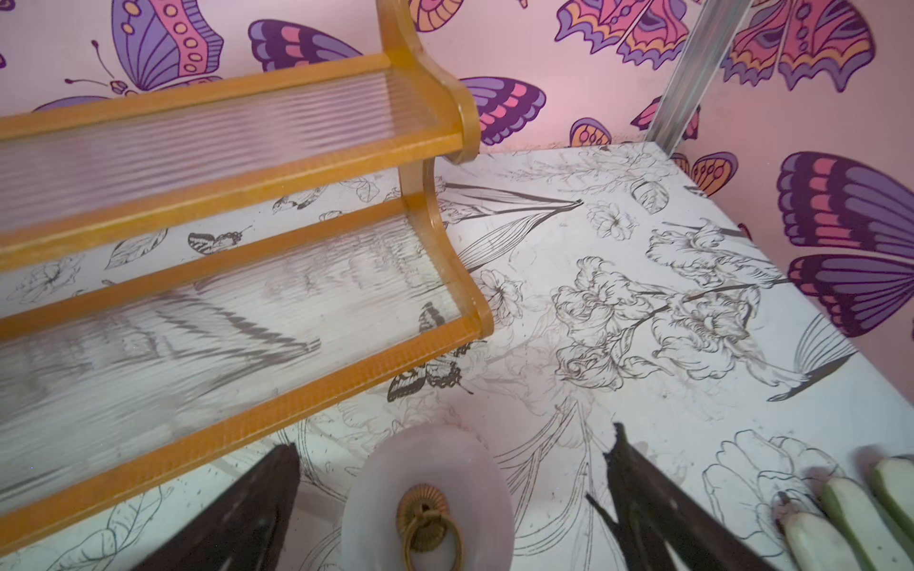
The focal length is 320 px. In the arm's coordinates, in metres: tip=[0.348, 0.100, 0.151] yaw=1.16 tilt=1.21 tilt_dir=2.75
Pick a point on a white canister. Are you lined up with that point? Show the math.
White canister: pixel (425, 498)
Where the gripper would land, going straight down: (455, 501)
Offset right in the image ≈ -0.012 m
Offset up in the image ≈ 0.001 m
Image right, in the arm's axes = (cos(yaw), sin(yaw)) = (cos(1.16), sin(1.16)) = (0.399, 0.917)
Image up, in the arm's axes = (-sin(yaw), cos(yaw)) = (-0.917, 0.399)
Move = offset right × image right + offset up × image up = -0.012 × (0.399, 0.917) + 0.001 × (-0.917, 0.399) = (-0.006, -0.011) m
New position = tip + move = (0.348, 0.100) + (-0.006, -0.011) = (0.342, 0.089) m
Length of the move = √((-0.006)² + (-0.011)²) = 0.013 m
Lined up (within 0.02 m)? 0.013 < 0.02, so yes
